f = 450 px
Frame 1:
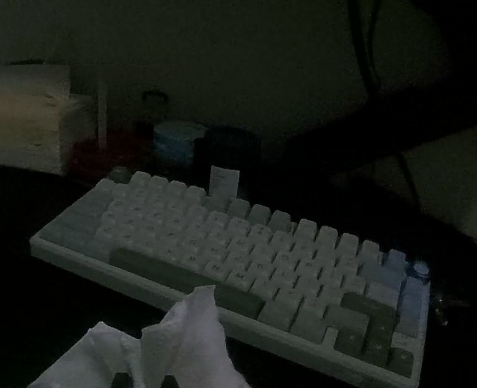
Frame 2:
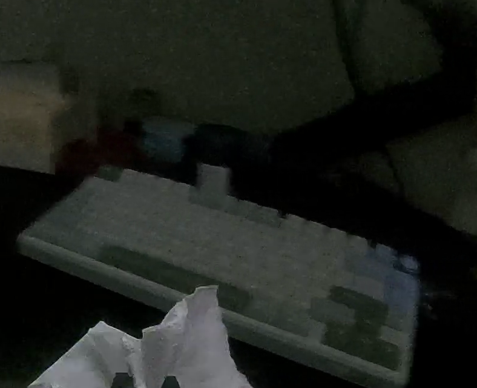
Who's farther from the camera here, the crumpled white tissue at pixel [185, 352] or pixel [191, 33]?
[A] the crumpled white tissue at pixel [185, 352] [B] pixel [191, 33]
B
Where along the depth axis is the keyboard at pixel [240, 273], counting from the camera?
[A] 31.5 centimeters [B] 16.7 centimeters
A
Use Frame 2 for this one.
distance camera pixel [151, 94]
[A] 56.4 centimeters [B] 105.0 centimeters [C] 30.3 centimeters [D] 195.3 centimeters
A
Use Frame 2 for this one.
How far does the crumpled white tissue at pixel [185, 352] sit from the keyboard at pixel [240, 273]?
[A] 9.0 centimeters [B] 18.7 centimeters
B
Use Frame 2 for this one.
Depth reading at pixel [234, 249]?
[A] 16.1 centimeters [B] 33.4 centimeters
B
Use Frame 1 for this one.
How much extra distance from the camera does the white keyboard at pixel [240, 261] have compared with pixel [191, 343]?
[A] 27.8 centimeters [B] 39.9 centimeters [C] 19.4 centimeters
C
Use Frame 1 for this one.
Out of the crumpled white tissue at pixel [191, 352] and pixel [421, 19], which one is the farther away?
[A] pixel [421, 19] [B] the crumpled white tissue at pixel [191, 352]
A
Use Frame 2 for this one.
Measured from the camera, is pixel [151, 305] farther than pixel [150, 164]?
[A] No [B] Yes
A
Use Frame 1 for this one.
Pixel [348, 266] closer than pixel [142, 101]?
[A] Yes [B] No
A
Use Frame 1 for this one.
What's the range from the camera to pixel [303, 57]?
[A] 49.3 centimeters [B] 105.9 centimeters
A
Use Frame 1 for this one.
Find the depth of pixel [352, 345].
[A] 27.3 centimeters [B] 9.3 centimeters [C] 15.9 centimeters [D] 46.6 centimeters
A
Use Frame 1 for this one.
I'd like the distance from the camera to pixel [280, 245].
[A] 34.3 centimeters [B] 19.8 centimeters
A
